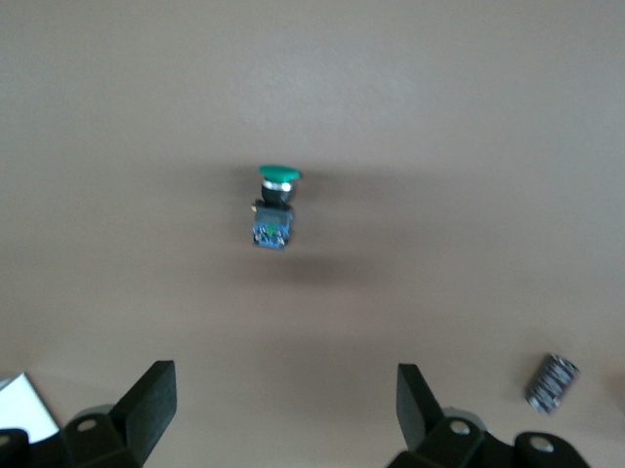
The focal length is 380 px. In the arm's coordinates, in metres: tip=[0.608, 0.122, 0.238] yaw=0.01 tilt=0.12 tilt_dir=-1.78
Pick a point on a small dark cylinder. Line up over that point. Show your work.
Small dark cylinder: at (550, 381)
Spot straight below the gripper: (308, 239)
Offset right in the image ≈ 0.267 m
Offset up in the image ≈ -0.164 m
Image right, in the arm's axes = (cos(yaw), sin(yaw)) = (cos(0.01), sin(0.01)) = (1.000, 0.010)
Image up, in the arm's axes = (-sin(yaw), cos(yaw)) = (-0.010, 1.000)
Move = offset right × image right + offset up × image up = 0.267 × (1.000, 0.010) + (-0.164) × (-0.010, 1.000) = (0.269, -0.161) m
Target = tip + move = (0.608, 0.122) + (0.269, -0.161) = (0.877, -0.039) m
Distance to move = √(0.269² + (-0.161)²) = 0.313 m
Already lined up (within 0.02 m)? 0.313 ≥ 0.02, so no
